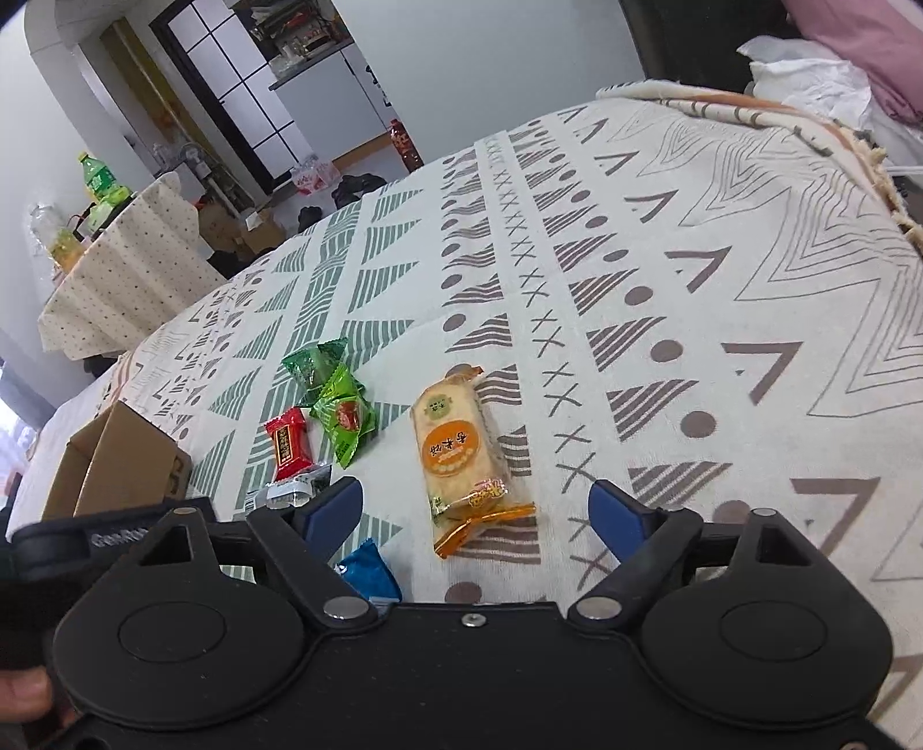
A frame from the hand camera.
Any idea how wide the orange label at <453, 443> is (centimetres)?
3.1 centimetres

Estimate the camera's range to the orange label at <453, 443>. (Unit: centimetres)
20.2 centimetres

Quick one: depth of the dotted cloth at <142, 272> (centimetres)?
75.4 centimetres

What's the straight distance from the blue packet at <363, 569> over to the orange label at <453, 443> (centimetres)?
7.2 centimetres

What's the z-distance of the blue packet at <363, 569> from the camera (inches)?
6.8 inches

